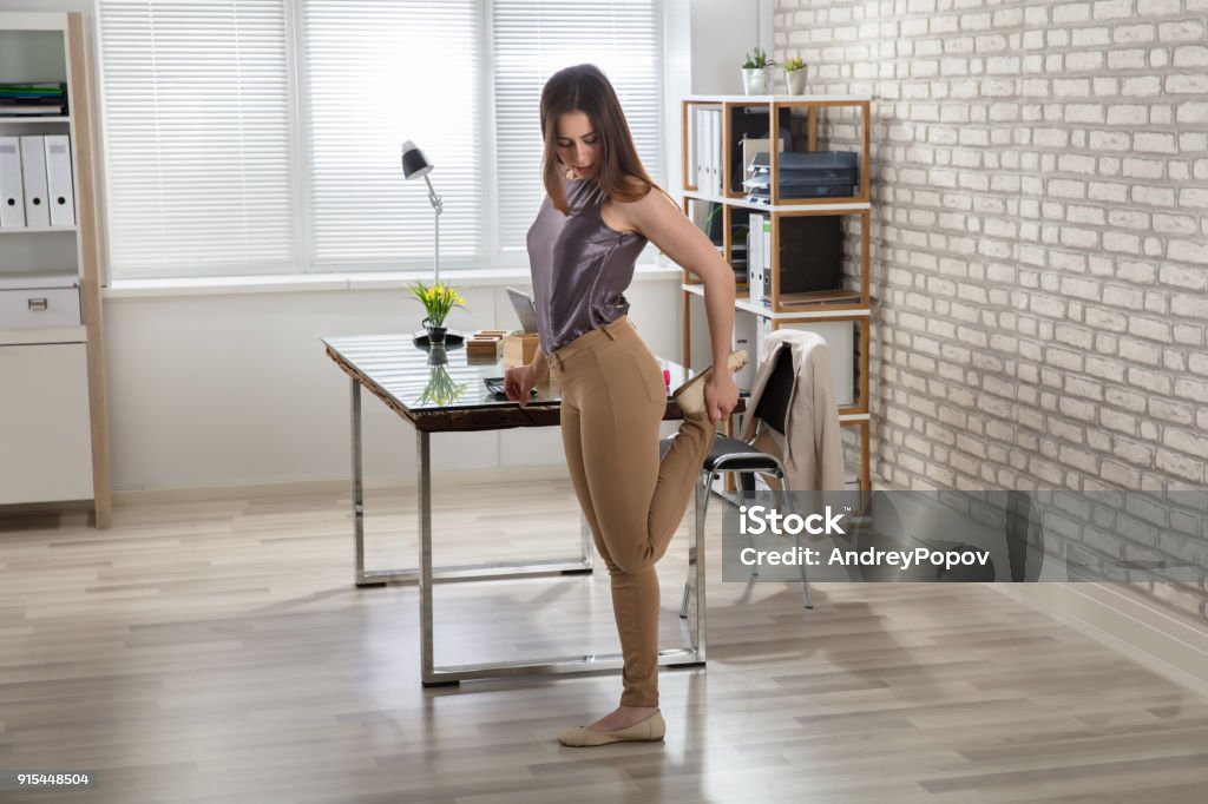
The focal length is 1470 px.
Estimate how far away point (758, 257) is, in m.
5.64
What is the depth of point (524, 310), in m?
4.36
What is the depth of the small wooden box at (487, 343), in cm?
457.8
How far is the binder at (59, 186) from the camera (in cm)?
548.4
